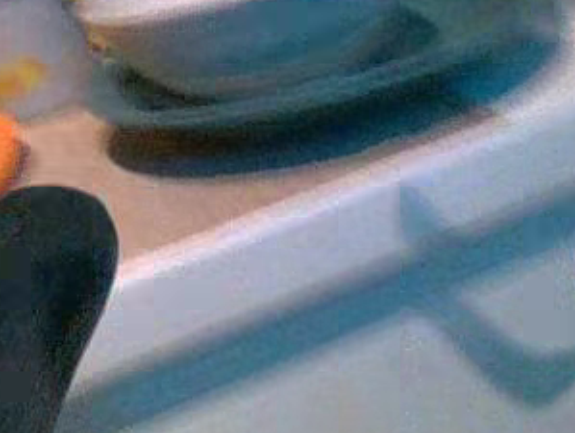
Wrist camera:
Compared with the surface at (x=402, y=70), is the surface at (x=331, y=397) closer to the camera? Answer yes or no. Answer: no
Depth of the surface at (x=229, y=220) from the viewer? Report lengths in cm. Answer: 28.1
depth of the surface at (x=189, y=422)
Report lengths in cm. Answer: 31.2
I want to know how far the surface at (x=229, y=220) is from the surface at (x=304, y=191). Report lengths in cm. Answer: 2.9
